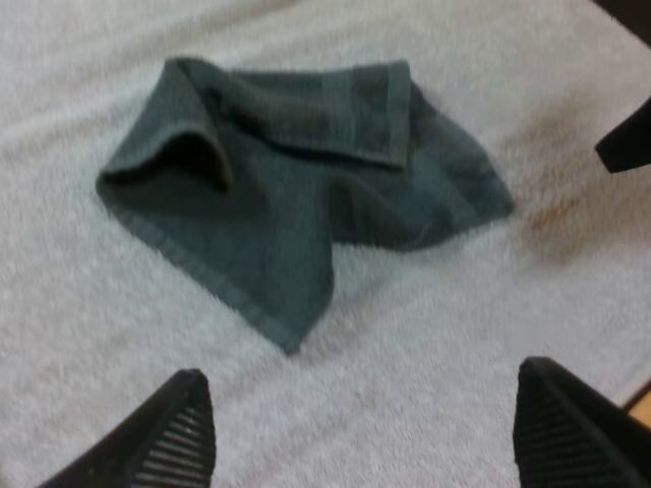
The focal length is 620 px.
Q: Depth reading at the crumpled towel at (x=296, y=194)? In inches, please. Roughly is fine. Digits only.
A: 17
Q: The point at (x=49, y=348) vs the point at (x=105, y=93): is the first one farther from the camera? True or false?
A: false
Q: Estimate the real-world distance between the crumpled towel at (x=296, y=194) and the point at (x=327, y=302). In inches, please. Roughly is fine. Digits only.
A: 3
Q: depth of the point at (x=24, y=346)
In inches, please. Roughly is fine. Digits only.
A: 13
Q: I'd like the distance from the camera to the point at (x=253, y=51). In inches, please. Roughly is fine. Digits only.
A: 20
